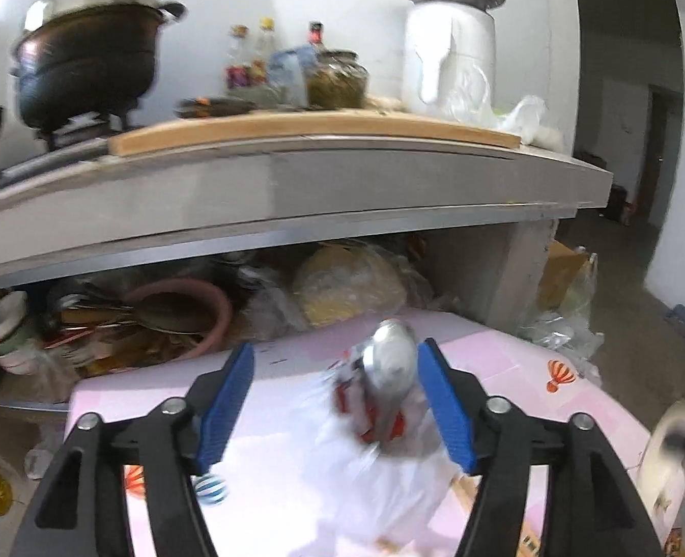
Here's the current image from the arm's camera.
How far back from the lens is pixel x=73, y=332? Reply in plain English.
Somewhere near 0.410 m.
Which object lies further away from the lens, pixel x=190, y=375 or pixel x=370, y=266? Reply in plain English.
Pixel x=370, y=266 lies farther out.
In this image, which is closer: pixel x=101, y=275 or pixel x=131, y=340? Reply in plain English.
Pixel x=131, y=340 is the nearer one.
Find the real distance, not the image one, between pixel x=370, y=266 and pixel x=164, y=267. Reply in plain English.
~0.463 m
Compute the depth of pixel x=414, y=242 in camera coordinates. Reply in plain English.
Its depth is about 0.766 m.
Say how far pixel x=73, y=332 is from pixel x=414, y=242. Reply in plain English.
About 0.786 m apart.
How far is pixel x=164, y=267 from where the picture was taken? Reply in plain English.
About 0.626 m from the camera.
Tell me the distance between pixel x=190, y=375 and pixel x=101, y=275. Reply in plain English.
Looks like 0.402 m.
